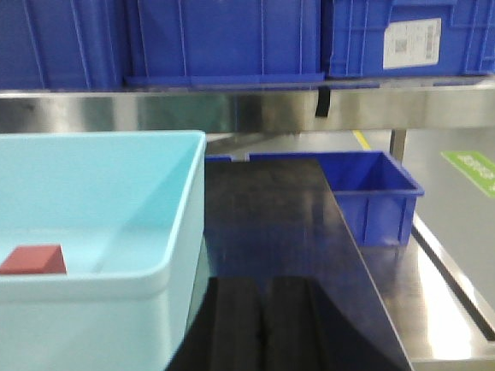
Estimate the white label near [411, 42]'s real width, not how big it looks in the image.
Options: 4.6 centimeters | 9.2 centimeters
9.2 centimeters
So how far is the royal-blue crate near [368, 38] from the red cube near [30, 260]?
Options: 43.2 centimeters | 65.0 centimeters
65.0 centimeters
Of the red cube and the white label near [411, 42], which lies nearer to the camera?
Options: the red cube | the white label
the red cube
